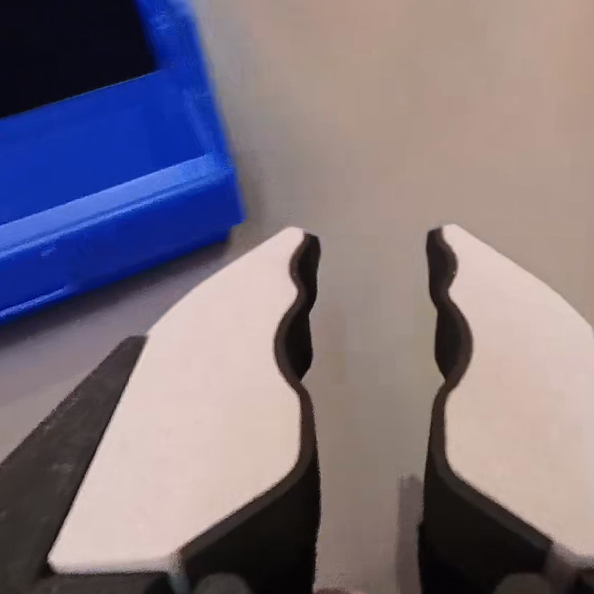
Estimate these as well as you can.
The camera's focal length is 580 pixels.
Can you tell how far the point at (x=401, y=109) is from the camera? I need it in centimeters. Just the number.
28.1
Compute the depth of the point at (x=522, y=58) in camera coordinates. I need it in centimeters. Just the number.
28.8
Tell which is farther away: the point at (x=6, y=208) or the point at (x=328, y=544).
point at (x=6, y=208)
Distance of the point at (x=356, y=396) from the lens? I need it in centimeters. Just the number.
20.2
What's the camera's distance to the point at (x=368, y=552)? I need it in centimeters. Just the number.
17.4
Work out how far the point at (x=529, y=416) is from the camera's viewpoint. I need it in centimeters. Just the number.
7.5
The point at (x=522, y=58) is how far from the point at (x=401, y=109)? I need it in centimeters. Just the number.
7.6
